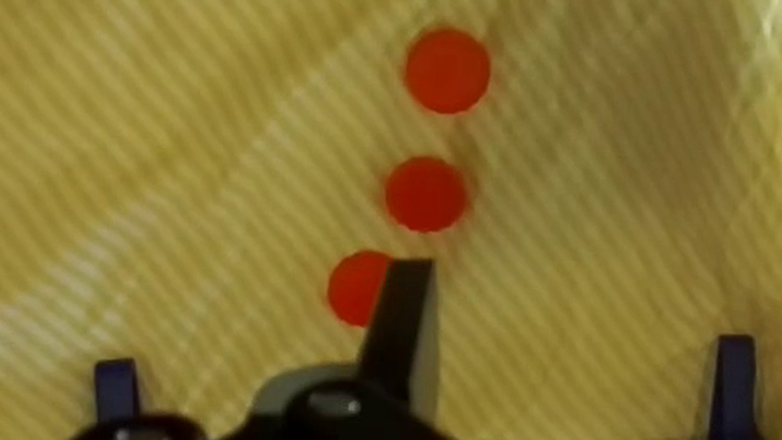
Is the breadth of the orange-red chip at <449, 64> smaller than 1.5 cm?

Nope.

